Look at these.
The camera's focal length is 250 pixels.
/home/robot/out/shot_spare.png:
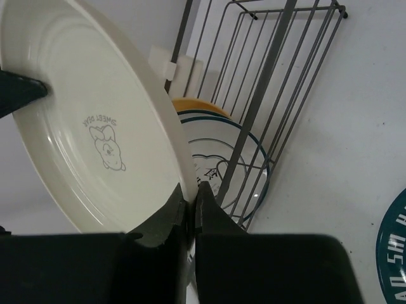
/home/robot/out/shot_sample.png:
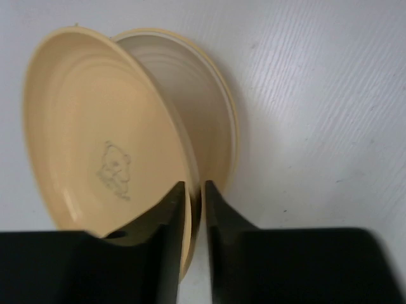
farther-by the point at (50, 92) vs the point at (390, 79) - 0.030 metres
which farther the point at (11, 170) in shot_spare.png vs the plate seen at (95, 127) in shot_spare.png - the point at (11, 170) in shot_spare.png
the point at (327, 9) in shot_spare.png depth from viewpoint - 0.304 metres
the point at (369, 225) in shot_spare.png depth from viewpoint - 0.241 metres
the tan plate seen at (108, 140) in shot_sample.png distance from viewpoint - 0.200 metres
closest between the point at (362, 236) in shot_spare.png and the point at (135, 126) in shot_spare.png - the point at (135, 126) in shot_spare.png
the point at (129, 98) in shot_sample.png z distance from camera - 0.181 metres
